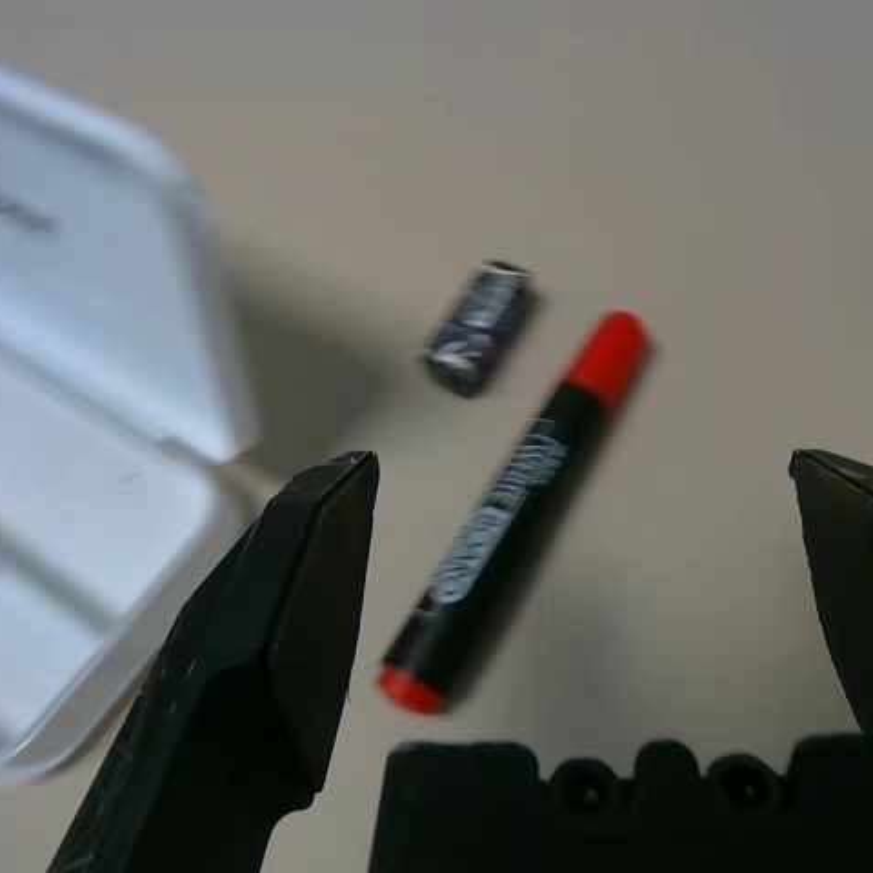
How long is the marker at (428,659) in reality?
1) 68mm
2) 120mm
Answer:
2
